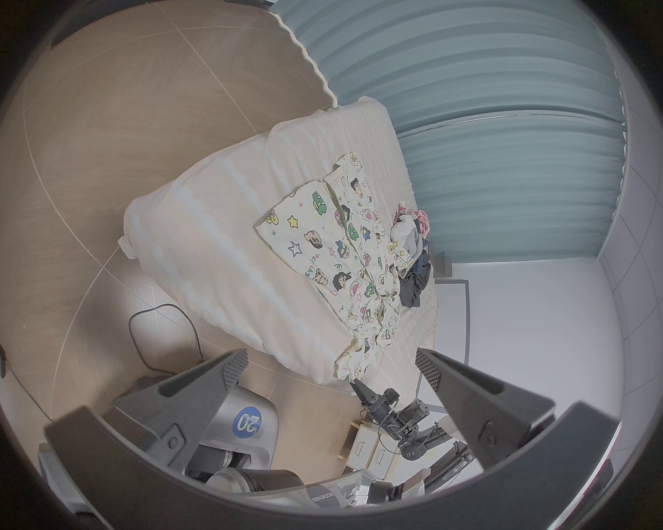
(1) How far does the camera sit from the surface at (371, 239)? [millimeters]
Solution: The surface at (371, 239) lies at roughly 555 mm from the camera.
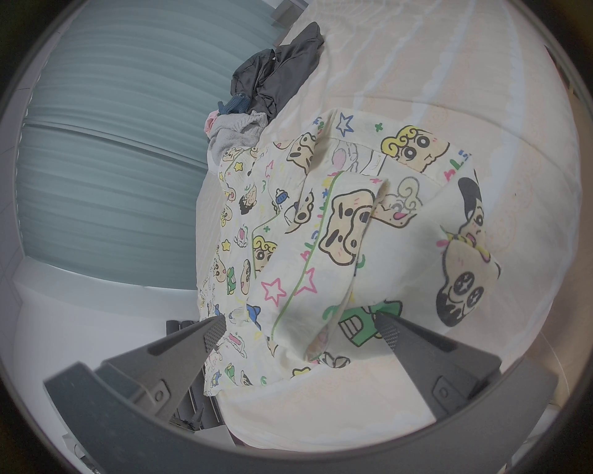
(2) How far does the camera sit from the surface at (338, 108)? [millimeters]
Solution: The surface at (338, 108) lies at roughly 134 mm from the camera.
